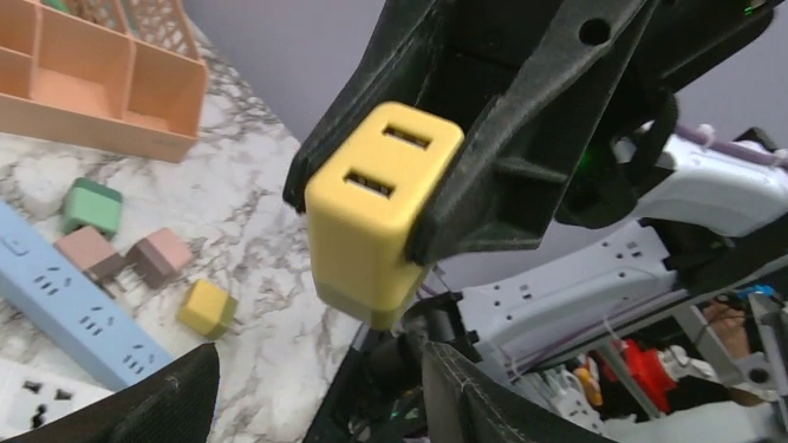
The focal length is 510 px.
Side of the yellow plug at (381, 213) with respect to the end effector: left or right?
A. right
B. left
A
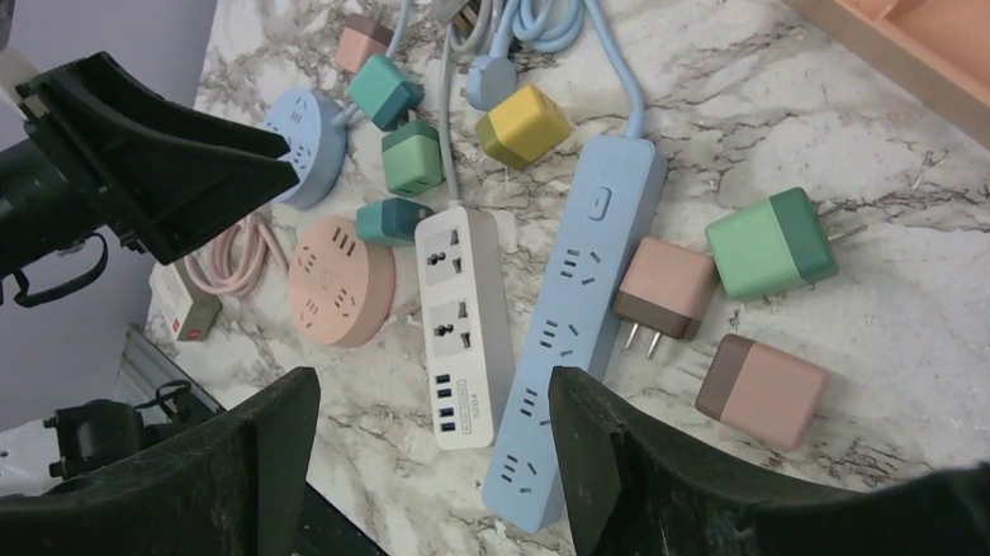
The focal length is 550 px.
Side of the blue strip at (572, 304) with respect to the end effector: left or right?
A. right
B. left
A
